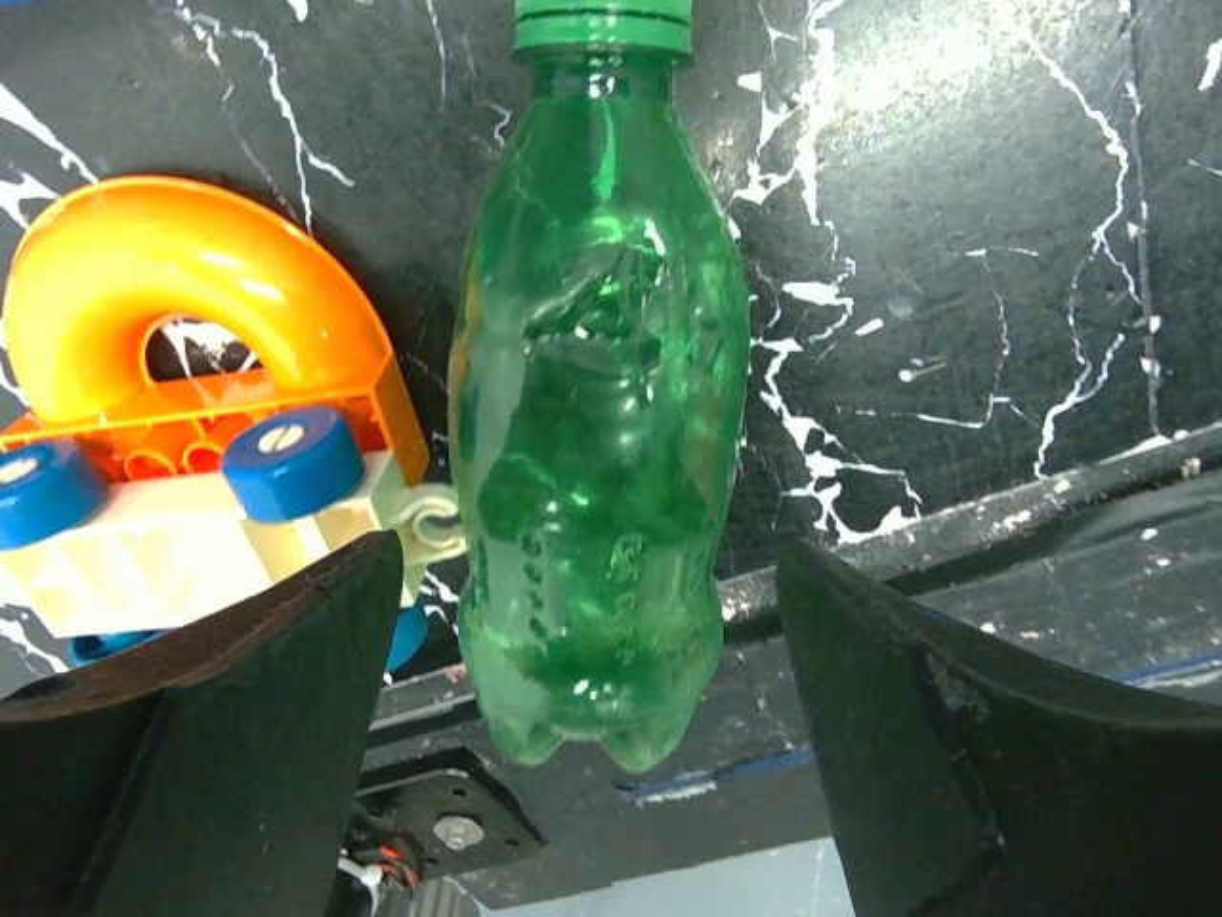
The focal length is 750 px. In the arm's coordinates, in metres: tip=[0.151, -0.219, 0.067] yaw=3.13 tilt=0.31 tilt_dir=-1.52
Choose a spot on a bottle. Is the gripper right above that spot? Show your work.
Bottle: pixel (604, 333)
Where the gripper would land: (587, 555)
Gap right in the picture: about 0.002 m
Gap up in the picture: about 0.049 m
Picture right, in the arm's axes = (cos(yaw), sin(yaw)) = (cos(3.13), sin(3.13)) = (-1.000, 0.012)
Picture up, in the arm's axes = (-sin(yaw), cos(yaw)) = (-0.012, -1.000)
Move = gap right * picture right + gap up * picture up = 0.002 * (-1.000, 0.012) + 0.049 * (-0.012, -1.000) = (-0.003, -0.049) m
Target = tip + move = (0.151, -0.219) + (-0.003, -0.049) = (0.148, -0.268) m
Length of the move = sqrt((-0.003)^2 + (-0.049)^2) = 0.049 m
Lined up (within 0.02 m)? 0.049 >= 0.02, so no
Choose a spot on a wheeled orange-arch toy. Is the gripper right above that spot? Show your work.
Wheeled orange-arch toy: pixel (159, 501)
Where the gripper would land: (587, 555)
Gap right in the picture: about -0.096 m
Gap up in the picture: about 0.000 m
Picture right, in the arm's axes = (cos(yaw), sin(yaw)) = (cos(3.13), sin(3.13)) = (-1.000, 0.012)
Picture up, in the arm's axes = (-sin(yaw), cos(yaw)) = (-0.012, -1.000)
Move = gap right * picture right + gap up * picture up = -0.096 * (-1.000, 0.012) + 0.000 * (-0.012, -1.000) = (0.096, -0.001) m
Target = tip + move = (0.151, -0.219) + (0.096, -0.001) = (0.247, -0.220) m
Length of the move = sqrt(0.096^2 + (-0.001)^2) = 0.096 m
Lined up (within 0.02 m)? 0.096 >= 0.02, so no
